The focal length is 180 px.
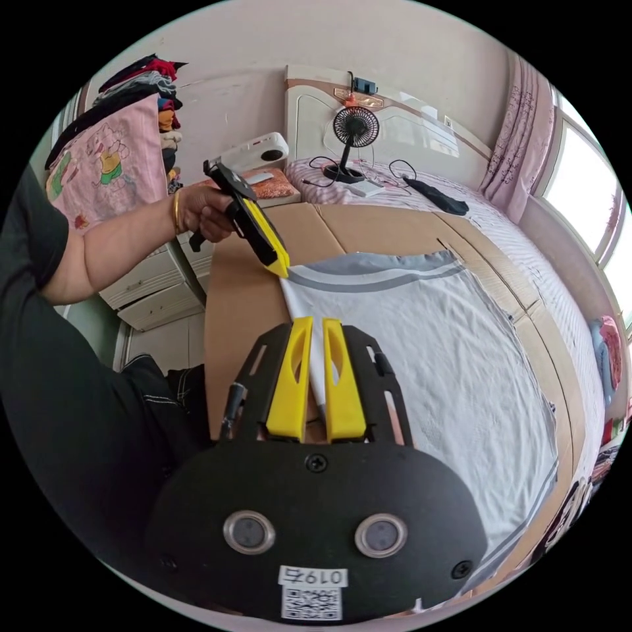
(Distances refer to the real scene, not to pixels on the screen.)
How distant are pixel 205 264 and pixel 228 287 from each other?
31.26 inches

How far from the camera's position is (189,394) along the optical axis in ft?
0.961

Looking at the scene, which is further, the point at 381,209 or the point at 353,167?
the point at 353,167

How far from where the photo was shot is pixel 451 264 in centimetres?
43.0

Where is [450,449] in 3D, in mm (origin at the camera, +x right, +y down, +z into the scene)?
(200, 192, 192)

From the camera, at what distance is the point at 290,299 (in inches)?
12.83

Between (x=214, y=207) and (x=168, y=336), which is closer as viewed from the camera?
(x=214, y=207)

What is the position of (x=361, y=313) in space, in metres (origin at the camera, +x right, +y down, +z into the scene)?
(0.078, -0.013, 0.320)

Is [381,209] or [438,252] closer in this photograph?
[438,252]

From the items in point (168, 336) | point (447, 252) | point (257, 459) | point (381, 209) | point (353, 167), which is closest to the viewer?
point (257, 459)

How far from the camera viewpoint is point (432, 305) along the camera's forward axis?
342mm

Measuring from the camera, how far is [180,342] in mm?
1117

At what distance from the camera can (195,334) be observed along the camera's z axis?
3.780 feet

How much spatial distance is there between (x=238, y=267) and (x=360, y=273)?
0.881 feet

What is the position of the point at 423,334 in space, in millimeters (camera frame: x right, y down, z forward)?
(194, 25, 303)

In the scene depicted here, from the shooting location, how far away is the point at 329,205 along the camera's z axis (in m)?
0.589

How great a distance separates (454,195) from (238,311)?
183.4 cm

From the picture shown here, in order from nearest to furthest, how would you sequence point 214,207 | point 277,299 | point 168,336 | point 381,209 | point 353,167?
point 214,207 < point 277,299 < point 381,209 < point 353,167 < point 168,336

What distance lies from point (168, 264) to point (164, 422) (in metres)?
1.001

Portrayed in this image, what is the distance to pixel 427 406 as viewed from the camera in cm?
23.3

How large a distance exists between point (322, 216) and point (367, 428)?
1.966 ft

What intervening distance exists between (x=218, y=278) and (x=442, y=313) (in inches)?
19.15

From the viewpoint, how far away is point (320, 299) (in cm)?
33.1
